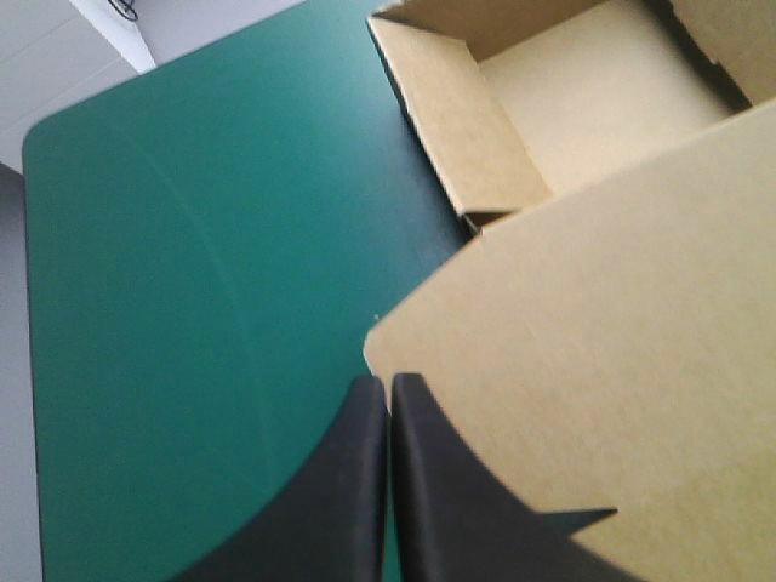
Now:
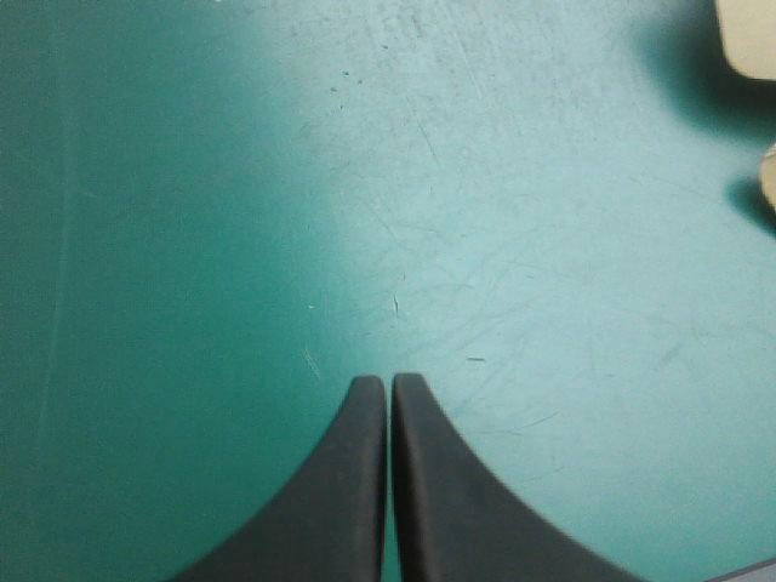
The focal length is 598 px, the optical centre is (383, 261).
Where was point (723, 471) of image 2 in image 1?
out of view
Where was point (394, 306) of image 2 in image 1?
out of view
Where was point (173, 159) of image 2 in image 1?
hidden
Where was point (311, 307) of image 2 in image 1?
out of view
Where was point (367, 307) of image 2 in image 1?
out of view
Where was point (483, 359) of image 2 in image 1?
out of view
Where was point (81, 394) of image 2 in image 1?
out of view
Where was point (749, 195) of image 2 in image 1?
out of view
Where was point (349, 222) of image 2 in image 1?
hidden
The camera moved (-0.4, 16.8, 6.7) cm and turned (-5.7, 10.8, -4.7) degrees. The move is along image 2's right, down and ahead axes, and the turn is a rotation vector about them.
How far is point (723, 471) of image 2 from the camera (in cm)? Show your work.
Same point in image 1: out of view, so can't triangulate
Estimated depth ≈ 29.2 cm
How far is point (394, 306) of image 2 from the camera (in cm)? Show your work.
Same point in image 1: out of view, so can't triangulate
Estimated depth ≈ 32.3 cm
